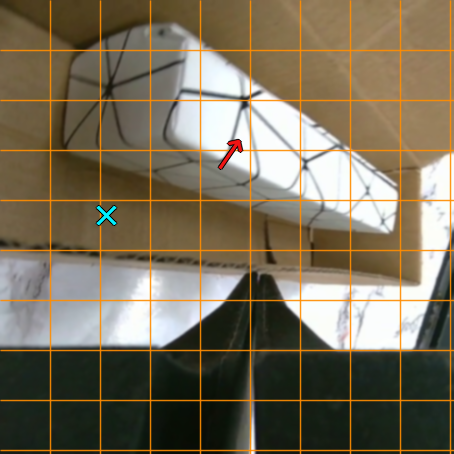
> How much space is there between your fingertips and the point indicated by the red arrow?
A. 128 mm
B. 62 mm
B.
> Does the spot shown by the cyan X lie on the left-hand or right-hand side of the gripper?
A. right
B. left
B.
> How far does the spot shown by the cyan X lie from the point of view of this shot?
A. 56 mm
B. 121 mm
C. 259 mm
B.
